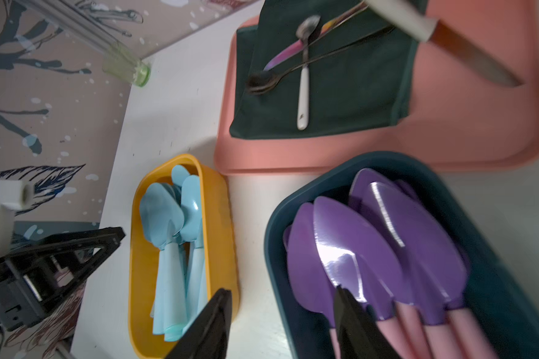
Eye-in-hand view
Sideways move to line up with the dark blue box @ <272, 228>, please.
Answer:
0.4 inches left
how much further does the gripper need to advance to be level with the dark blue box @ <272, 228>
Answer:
4.3 inches
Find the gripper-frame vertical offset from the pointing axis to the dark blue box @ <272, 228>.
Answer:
2.0 inches down
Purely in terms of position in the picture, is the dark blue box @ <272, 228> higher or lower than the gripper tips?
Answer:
higher
